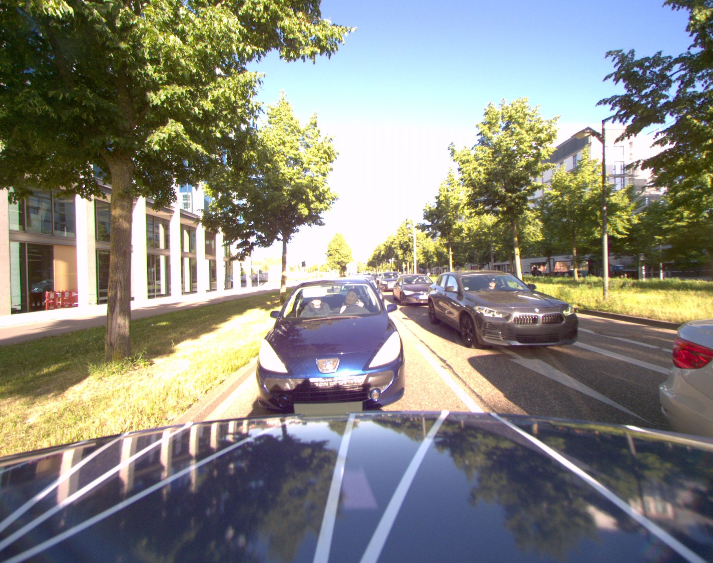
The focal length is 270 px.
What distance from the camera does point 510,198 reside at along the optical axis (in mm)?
13347

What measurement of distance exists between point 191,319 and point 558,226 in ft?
96.8

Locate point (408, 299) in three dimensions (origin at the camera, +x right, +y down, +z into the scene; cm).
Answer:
(221, 77, 1177)

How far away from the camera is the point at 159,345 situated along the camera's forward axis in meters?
6.63

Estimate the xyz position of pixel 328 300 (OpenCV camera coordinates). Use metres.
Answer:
(-0.45, 0.30, 4.32)

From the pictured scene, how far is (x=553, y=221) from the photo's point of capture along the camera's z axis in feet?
80.6

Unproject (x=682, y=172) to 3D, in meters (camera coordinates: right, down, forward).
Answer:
(8.34, -2.80, 7.00)

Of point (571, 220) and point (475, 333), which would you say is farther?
point (571, 220)

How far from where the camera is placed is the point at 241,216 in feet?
44.6

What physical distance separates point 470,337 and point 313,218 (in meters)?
11.3

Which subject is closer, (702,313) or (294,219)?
(702,313)

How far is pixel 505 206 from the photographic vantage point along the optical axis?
13851mm

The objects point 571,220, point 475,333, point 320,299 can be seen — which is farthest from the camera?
point 571,220

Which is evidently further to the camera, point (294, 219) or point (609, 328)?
point (294, 219)

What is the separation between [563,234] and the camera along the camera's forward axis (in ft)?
80.9

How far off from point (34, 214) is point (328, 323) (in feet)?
76.0

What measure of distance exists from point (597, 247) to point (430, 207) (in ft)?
79.0

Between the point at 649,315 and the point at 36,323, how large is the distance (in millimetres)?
20011

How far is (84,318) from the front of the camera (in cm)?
1139

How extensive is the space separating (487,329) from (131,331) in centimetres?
983

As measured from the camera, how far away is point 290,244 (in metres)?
14.6

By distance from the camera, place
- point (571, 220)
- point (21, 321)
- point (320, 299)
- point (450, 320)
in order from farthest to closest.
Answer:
point (571, 220)
point (21, 321)
point (450, 320)
point (320, 299)

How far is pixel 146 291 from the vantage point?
18.8m
